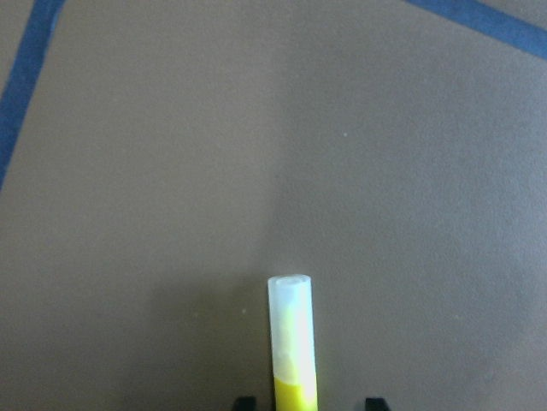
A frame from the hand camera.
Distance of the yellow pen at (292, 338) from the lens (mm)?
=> 143 millimeters.
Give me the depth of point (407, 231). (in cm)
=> 15 centimeters.
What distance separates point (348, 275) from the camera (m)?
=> 0.15 meters.
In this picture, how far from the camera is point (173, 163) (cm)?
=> 15 centimeters.
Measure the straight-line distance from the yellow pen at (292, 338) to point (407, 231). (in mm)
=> 59 millimeters.
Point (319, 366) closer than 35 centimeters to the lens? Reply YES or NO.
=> YES.
